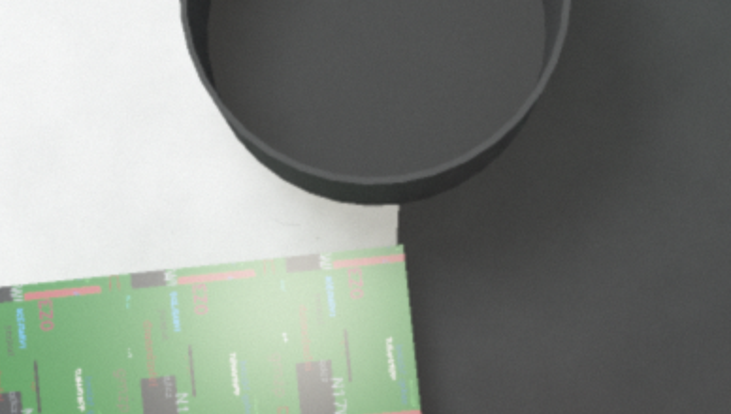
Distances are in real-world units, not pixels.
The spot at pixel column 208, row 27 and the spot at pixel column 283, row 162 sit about 4.9 inches from each other.
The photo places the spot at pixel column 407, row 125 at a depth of 45.1 inches.
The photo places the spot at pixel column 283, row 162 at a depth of 41.5 inches.
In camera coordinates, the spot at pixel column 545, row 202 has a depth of 45.0 inches.
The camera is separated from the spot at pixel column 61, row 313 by 43.8 inches.
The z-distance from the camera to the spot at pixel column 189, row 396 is 43.5 inches.
